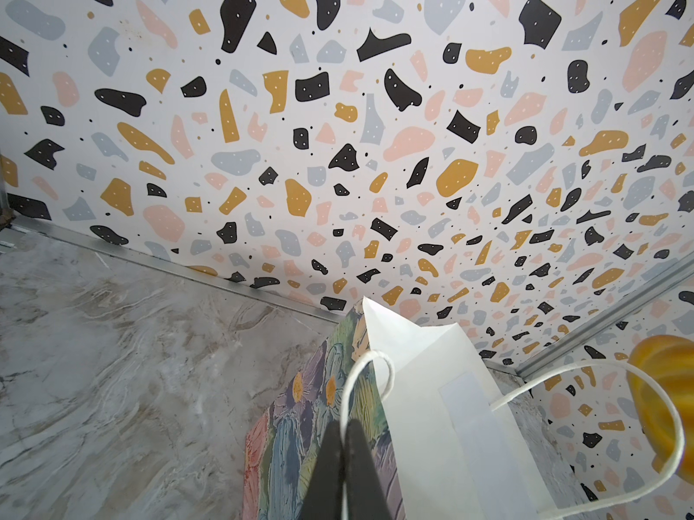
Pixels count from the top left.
[INFO] greater camera distance (the spot at pixel [92, 146], the spot at pixel [126, 474]): The spot at pixel [92, 146]
[INFO] greater camera distance (the spot at pixel [593, 490], the spot at pixel [609, 88]): The spot at pixel [593, 490]
[INFO] greater camera distance (the spot at pixel [192, 208], the spot at pixel [227, 100]): The spot at pixel [192, 208]
[INFO] Euclidean the spot at pixel [227, 100]–the spot at pixel [92, 146]: 18 centimeters
[INFO] the spot at pixel [239, 176] depth from viewpoint: 42 centimeters
[INFO] 3D dist the spot at pixel [192, 208] to the spot at pixel [239, 176]: 9 centimeters
